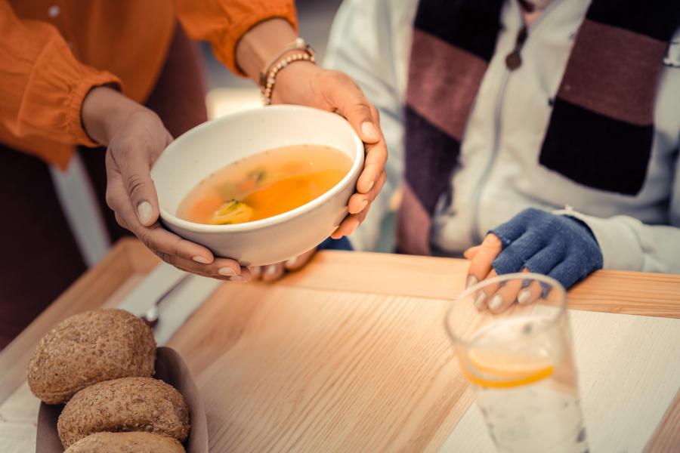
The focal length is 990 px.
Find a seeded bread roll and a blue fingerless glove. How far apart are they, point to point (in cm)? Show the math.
Seeded bread roll: pixel (125, 409), depth ≈ 71.1 cm
Blue fingerless glove: pixel (548, 247), depth ≈ 82.7 cm
Difference in the image plane ≈ 34.7 cm
Depth difference = 82.7 − 71.1 = 11.6 cm
Straight-line distance = √(difference in the image plane² + depth difference²) = √(34.7² + 11.6²) = 36.6 cm
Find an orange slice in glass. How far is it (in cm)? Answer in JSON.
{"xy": [505, 368], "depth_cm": 61.4}
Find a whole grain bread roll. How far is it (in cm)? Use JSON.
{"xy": [90, 352], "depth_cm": 75.6}
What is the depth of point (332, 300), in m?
0.877
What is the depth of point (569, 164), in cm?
99.6
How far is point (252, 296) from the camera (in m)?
0.912
